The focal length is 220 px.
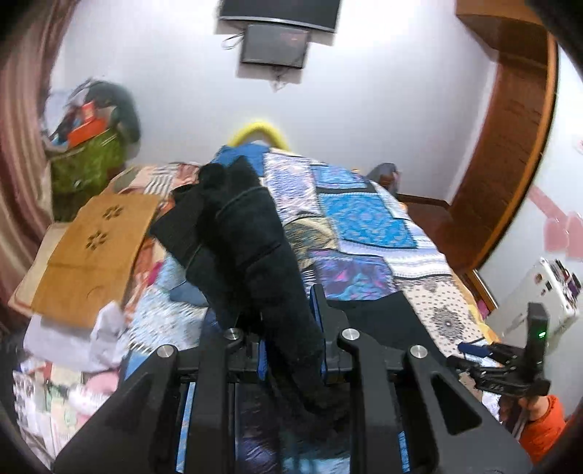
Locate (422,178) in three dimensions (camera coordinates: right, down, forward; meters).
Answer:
(1.280, -0.559, 1.905)

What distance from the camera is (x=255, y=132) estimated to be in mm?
1404

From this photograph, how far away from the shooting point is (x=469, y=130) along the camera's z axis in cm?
157.7

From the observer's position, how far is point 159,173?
843 mm

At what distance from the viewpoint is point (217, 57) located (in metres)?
1.02

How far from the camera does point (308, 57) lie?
1.12m

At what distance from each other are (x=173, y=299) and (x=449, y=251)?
190.0cm

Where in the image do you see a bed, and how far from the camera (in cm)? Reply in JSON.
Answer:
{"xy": [364, 219], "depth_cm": 64.1}

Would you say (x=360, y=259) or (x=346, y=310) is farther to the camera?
(x=360, y=259)

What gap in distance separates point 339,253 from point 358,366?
1.406ft

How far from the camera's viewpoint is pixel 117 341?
313mm

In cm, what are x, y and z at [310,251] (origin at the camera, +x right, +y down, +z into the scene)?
(3.7, 3.4, 47.0)

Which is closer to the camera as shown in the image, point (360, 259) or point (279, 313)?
point (279, 313)

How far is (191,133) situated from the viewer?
1.32 m

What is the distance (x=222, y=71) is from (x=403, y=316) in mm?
1539

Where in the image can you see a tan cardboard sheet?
[95,252]

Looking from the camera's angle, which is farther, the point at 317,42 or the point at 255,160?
the point at 317,42

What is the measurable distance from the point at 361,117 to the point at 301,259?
4.753ft

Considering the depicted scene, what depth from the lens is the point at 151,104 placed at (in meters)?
1.10
